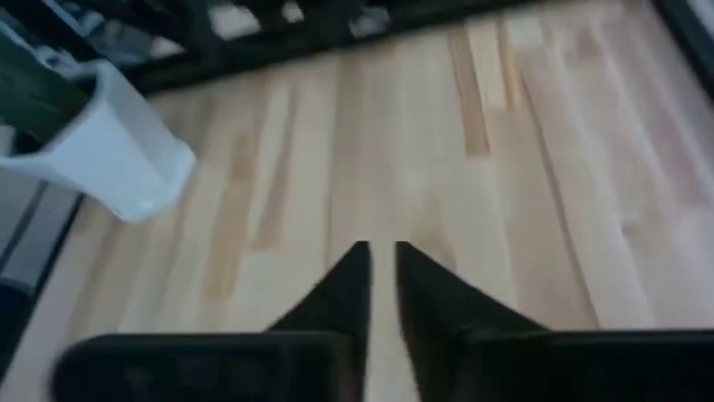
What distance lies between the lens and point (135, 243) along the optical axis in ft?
1.439

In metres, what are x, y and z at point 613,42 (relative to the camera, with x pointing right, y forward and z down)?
(0.269, 0.375, -0.162)

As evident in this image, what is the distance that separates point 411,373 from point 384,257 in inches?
3.92

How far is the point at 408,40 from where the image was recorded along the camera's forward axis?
1.541 feet

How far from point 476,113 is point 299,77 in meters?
0.248

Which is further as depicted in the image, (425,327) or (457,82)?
(457,82)

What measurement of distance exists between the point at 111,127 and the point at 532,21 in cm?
47.7

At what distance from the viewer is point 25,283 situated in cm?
45.8

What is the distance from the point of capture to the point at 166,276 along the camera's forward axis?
1.316 ft

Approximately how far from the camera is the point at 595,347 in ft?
0.115

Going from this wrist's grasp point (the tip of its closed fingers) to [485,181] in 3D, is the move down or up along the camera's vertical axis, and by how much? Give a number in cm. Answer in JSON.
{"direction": "up", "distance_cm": 3.4}

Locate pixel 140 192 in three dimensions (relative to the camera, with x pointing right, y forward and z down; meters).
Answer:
(-0.250, 0.419, -0.006)

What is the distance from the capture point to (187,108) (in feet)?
1.778

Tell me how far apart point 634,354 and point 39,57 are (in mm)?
472

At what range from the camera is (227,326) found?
0.350 meters

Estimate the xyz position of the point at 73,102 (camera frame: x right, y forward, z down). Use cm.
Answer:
(-28.4, 36.2, -9.6)

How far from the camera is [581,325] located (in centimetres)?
26.5

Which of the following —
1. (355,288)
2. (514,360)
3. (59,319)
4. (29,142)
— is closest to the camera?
(514,360)

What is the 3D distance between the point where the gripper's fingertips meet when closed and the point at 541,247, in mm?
239

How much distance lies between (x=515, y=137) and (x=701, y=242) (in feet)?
0.530

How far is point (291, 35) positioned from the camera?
0.521 m

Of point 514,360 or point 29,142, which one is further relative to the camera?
point 29,142

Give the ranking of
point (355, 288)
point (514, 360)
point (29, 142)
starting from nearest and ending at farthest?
1. point (514, 360)
2. point (355, 288)
3. point (29, 142)

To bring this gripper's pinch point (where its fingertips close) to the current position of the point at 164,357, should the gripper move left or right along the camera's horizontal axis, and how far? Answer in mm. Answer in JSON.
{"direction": "left", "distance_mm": 28}

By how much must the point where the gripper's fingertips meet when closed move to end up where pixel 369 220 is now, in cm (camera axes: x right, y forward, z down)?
(0.4, 25.0, 0.4)

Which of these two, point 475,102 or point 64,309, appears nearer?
point 475,102

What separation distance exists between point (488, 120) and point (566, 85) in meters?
0.085
